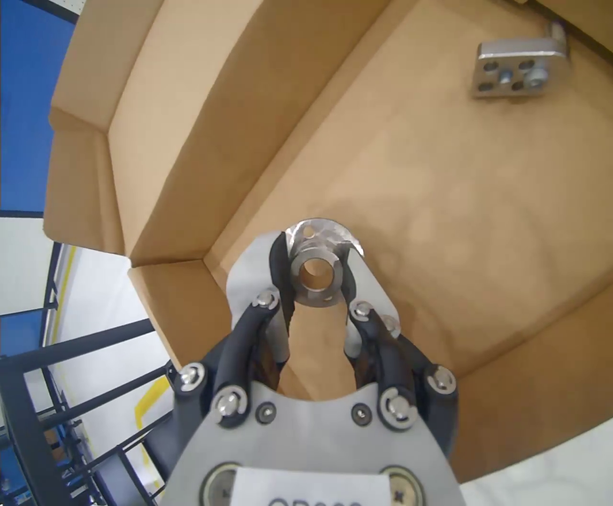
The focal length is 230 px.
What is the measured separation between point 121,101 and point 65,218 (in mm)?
130

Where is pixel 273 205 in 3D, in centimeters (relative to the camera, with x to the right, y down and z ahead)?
(-2.2, -3.7, 17.6)

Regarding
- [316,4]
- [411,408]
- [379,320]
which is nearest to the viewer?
[411,408]

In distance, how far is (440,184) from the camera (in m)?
0.13

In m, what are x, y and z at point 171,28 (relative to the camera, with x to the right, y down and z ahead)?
(-0.097, -0.165, 0.154)

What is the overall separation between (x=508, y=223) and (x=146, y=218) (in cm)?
21.4

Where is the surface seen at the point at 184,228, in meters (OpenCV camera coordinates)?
(-0.090, -0.020, 0.173)

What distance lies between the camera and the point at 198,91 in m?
0.12

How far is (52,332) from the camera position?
2.06 metres

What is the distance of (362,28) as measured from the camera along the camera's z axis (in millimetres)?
131

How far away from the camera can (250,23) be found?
103mm

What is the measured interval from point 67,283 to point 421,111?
2.46 metres

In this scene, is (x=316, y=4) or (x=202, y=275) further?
(x=202, y=275)

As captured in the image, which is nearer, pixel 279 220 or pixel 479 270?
pixel 479 270

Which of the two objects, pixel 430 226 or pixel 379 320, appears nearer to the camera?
pixel 379 320

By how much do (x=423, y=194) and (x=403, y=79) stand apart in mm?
69

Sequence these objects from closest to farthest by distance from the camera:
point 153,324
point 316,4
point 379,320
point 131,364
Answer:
point 379,320, point 316,4, point 153,324, point 131,364

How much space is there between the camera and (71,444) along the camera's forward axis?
6.195 feet

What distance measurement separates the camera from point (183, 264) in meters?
0.19

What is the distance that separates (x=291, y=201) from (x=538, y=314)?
0.517ft

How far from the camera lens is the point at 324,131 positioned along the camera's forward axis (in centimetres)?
15.4

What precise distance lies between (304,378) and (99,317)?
5.898 ft

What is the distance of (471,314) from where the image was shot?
12.3 centimetres
